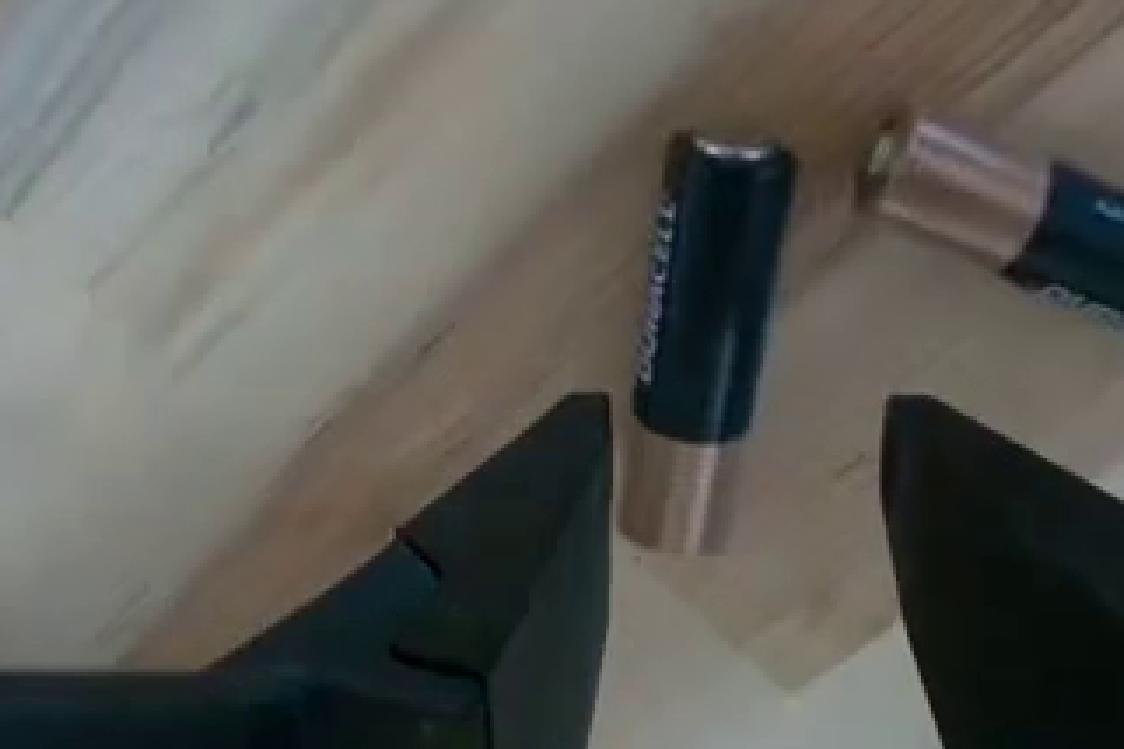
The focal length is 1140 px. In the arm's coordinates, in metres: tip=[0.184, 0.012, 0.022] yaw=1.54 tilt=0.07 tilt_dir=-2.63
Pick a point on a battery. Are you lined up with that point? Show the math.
Battery: at (730, 176)
Going straight down, the gripper lands at: (748, 375)
Gap right in the picture ≈ -0.003 m
Gap up in the picture ≈ 0.023 m
Picture right, in the arm's axes = (cos(yaw), sin(yaw)) = (cos(1.54), sin(1.54)) = (0.031, 1.000)
Picture up, in the arm's axes = (-sin(yaw), cos(yaw)) = (-1.000, 0.031)
Move = gap right * picture right + gap up * picture up = -0.003 * (0.031, 1.000) + 0.023 * (-1.000, 0.031) = (-0.023, -0.002) m
New position = tip + move = (0.184, 0.012) + (-0.023, -0.002) = (0.161, 0.010) m
Distance to move = sqrt((-0.023)^2 + (-0.002)^2) = 0.023 m
Lined up (within 0.02 m)? 0.023 >= 0.02, so no
